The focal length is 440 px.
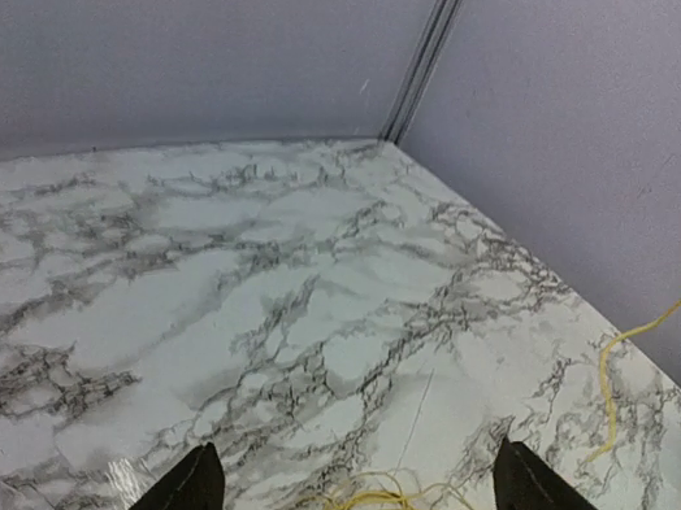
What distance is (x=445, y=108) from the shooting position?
2.449 feet

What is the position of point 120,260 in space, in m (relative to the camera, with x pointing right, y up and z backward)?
(-0.192, -0.005, -0.352)

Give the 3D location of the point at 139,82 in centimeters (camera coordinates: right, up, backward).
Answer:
(-25.0, 21.2, -47.7)

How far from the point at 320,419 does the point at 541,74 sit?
601 mm

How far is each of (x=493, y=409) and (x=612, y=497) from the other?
0.147 meters

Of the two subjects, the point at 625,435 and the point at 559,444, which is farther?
the point at 625,435

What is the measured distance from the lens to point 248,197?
492mm

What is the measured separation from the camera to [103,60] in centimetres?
42.7

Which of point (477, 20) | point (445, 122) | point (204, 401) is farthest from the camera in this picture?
point (445, 122)

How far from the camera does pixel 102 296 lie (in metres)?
0.315

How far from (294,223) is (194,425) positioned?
26.5cm

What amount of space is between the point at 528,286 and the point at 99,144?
0.586m

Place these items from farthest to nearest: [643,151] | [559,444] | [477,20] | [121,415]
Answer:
[477,20], [643,151], [559,444], [121,415]

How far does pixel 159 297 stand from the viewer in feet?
1.106

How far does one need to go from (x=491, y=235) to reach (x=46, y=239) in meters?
0.563

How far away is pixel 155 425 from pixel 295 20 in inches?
21.00

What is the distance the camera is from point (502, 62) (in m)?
0.646

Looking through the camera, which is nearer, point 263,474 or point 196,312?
point 263,474

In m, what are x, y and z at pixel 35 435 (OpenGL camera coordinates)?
(-0.189, -0.113, -0.212)

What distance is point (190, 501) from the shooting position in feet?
0.283

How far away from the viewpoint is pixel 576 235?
2.007ft

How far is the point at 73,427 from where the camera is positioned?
0.746 ft

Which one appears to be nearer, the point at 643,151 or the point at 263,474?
the point at 263,474
